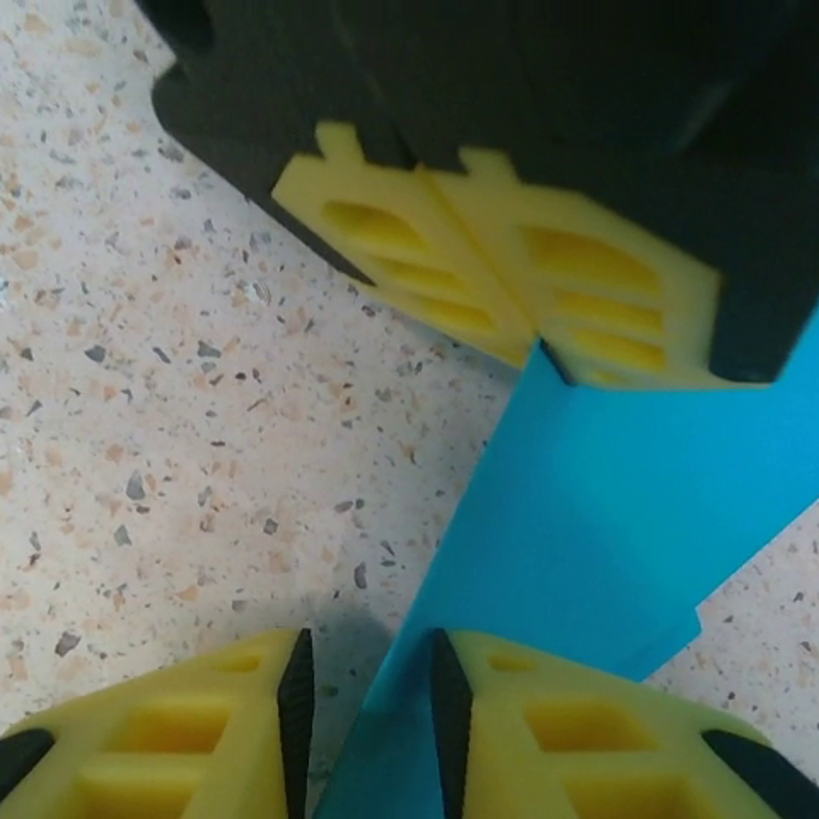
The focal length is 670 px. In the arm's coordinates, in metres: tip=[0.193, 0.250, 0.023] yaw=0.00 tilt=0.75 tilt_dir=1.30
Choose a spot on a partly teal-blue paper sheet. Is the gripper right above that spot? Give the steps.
Partly teal-blue paper sheet: at (611, 507)
Going straight down, the gripper lands at: (347, 655)
Error right in the image ≈ 0.043 m
Error up in the image ≈ 0.024 m
Image right, in the arm's axes = (cos(yaw), sin(yaw)) = (cos(0.00), sin(0.00)) = (1.000, 0.000)
Image up, in the arm's axes = (-sin(yaw), cos(yaw)) = (0.000, 1.000)
Move = error right * image right + error up * image up = 0.043 * (1.000, 0.000) + 0.024 * (0.000, 1.000) = (0.043, 0.024) m
Target = tip + move = (0.193, 0.250) + (0.043, 0.024) = (0.236, 0.274) m
Length of the move = sqrt(0.043^2 + 0.024^2) = 0.049 m
Lined up (within 0.02 m)? 0.049 >= 0.02, so no
